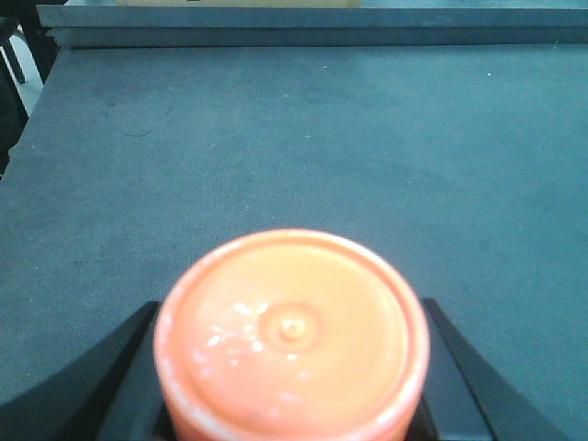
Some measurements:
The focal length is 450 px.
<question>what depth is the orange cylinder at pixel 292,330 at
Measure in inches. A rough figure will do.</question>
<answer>3 inches</answer>
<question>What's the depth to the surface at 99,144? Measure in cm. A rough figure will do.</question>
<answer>66 centimeters</answer>
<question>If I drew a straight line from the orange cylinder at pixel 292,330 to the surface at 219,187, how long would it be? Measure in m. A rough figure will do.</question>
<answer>0.54 meters</answer>
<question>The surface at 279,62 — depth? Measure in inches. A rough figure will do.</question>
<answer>34 inches</answer>
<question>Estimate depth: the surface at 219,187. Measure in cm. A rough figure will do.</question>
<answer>61 centimeters</answer>
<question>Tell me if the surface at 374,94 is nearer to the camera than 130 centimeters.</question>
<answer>yes</answer>
